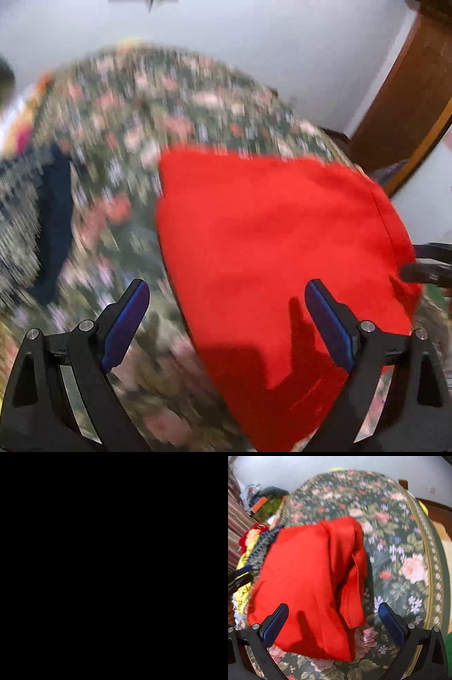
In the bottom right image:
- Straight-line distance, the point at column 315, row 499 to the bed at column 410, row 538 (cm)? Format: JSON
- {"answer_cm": 39.0}
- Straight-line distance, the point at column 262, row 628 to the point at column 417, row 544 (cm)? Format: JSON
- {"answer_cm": 26.1}
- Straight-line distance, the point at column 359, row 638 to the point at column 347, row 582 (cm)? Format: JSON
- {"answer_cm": 9.1}
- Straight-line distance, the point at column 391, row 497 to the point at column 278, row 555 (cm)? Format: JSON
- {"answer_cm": 38.7}
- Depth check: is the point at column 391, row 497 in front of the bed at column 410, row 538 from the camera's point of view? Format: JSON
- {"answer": false}
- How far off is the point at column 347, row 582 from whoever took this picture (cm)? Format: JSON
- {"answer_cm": 14.5}
